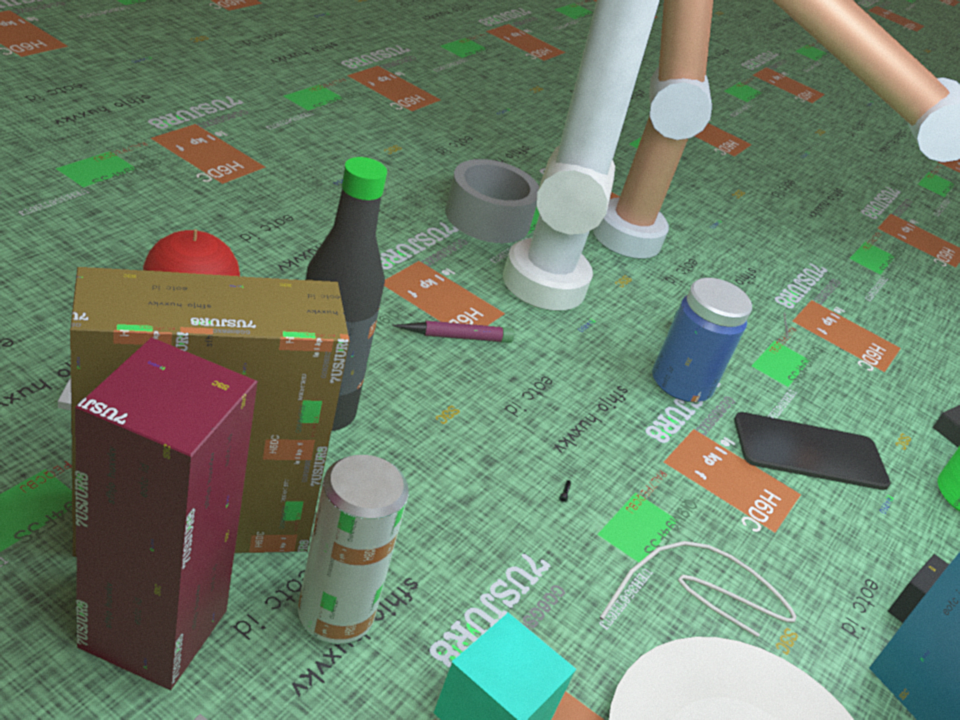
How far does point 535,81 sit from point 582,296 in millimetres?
558

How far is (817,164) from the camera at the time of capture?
60.06 inches

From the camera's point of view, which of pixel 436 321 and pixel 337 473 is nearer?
pixel 337 473

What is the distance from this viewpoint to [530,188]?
3.812 ft

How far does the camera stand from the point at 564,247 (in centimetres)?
104.0

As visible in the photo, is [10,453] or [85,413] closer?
[85,413]

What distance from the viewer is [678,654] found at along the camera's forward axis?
0.746 metres

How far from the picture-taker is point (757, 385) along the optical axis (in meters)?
1.054

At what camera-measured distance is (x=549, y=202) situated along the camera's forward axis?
3.286ft

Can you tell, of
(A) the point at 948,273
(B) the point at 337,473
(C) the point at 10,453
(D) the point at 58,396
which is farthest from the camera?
(A) the point at 948,273

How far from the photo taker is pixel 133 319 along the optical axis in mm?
605

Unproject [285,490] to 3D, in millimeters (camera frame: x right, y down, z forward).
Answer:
(-132, 89, 710)

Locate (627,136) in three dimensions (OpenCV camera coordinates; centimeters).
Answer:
(20.5, -31.0, 144.6)

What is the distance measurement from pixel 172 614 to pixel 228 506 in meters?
0.069

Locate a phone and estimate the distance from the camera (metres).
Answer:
[810, 451], 0.976 metres

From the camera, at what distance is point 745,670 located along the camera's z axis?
2.467 ft

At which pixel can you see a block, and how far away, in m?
(505, 677), 0.645 m

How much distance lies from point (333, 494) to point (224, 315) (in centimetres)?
12.6

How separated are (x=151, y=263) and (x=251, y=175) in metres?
0.284
